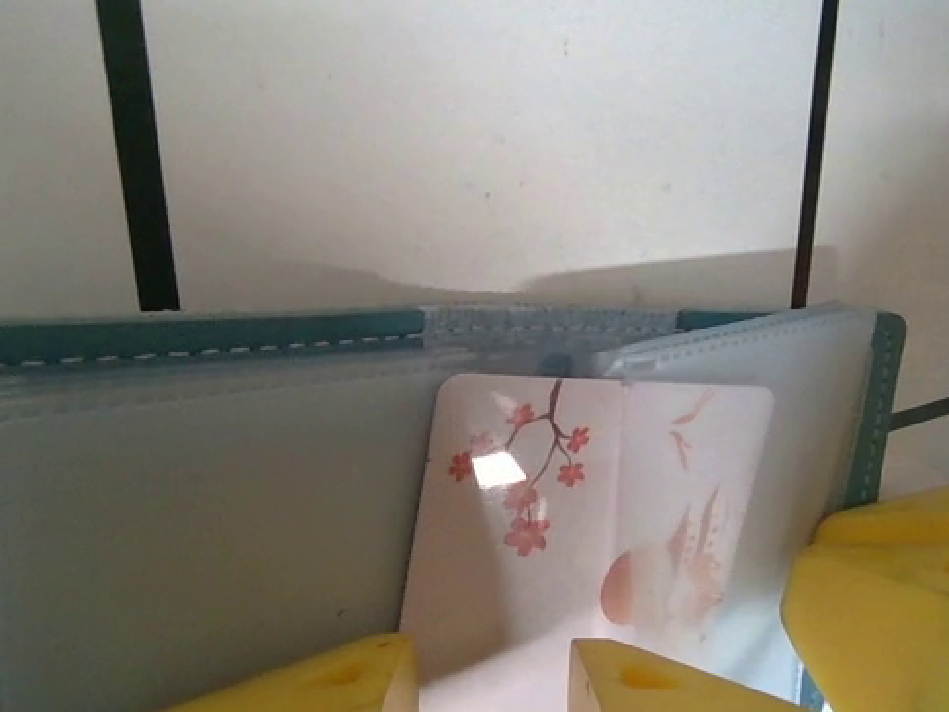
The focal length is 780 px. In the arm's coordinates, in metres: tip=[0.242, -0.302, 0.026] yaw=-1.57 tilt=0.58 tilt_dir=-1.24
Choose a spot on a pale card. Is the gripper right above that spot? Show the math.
Pale card: at (603, 505)
Spot straight below the gripper: (475, 656)
Error right in the image ~ 0.018 m
Error up in the image ~ 0.017 m
Image right, in the arm's axes = (cos(yaw), sin(yaw)) = (cos(-1.57), sin(-1.57)) = (0.001, -1.000)
Image up, in the arm's axes = (-sin(yaw), cos(yaw)) = (1.000, 0.001)
Move = error right * image right + error up * image up = 0.018 * (0.001, -1.000) + 0.017 * (1.000, 0.001) = (0.017, -0.018) m
New position = tip + move = (0.242, -0.302) + (0.017, -0.018) = (0.259, -0.320) m
Distance to move = sqrt(0.017**2 + (-0.018)**2) = 0.025 m
Lined up (within 0.02 m)? 0.025 >= 0.02, so no
